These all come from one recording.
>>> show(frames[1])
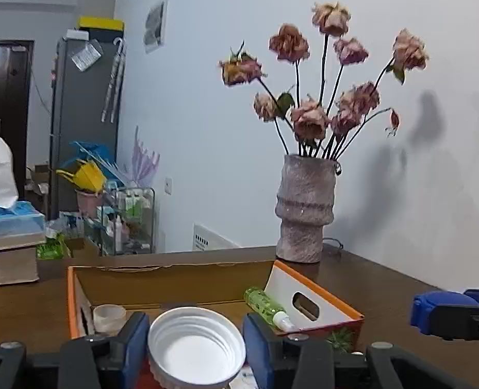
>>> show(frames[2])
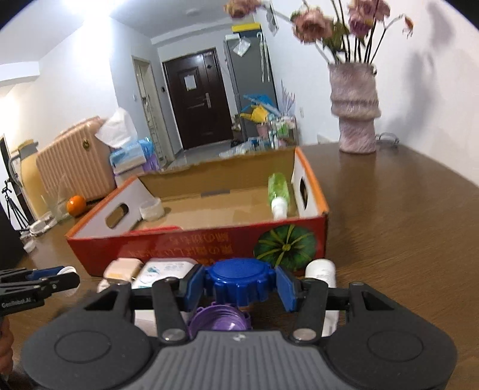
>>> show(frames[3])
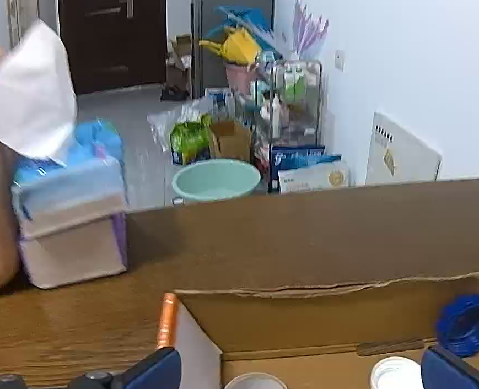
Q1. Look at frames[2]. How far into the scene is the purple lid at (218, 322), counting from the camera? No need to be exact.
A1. Roughly 16 cm.

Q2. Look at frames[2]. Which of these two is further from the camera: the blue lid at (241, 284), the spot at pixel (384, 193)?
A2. The spot at pixel (384, 193).

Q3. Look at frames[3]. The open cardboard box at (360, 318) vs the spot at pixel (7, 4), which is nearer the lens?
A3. The open cardboard box at (360, 318), by the look of it.

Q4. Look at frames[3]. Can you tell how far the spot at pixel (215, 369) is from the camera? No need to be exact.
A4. I'd say 26 cm.

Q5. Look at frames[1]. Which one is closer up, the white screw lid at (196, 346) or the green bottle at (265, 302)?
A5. The white screw lid is nearer the lens.

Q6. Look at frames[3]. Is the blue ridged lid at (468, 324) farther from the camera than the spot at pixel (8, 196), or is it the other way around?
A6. My answer is the spot at pixel (8, 196).

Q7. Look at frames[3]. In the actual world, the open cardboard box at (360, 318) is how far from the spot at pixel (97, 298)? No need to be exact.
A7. roughly 24 cm

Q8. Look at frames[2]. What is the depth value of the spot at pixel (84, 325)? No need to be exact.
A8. Maybe 5 cm.

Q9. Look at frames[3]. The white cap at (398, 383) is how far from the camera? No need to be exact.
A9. The depth is 24 cm.

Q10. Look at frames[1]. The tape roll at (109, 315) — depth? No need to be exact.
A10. Somewhere near 48 cm.

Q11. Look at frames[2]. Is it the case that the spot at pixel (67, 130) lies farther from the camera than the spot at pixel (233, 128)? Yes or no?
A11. no

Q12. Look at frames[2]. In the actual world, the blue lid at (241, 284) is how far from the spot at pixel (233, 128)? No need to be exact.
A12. Estimated: 439 cm.

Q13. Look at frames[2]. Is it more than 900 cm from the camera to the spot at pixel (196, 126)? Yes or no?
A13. no

